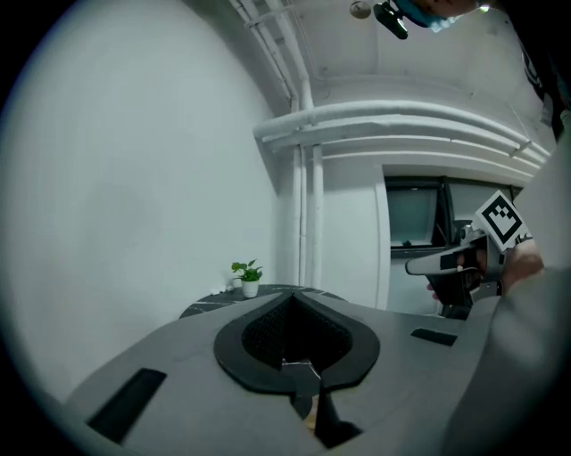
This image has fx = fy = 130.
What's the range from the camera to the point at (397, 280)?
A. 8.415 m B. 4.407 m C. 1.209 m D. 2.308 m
C. 1.209 m
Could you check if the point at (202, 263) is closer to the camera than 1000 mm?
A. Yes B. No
A. Yes
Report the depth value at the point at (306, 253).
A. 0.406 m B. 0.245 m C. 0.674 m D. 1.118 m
D. 1.118 m
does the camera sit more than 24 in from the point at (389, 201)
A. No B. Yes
B. Yes
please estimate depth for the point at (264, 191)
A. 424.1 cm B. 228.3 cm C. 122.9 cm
C. 122.9 cm
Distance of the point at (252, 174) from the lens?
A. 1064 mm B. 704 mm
A. 1064 mm
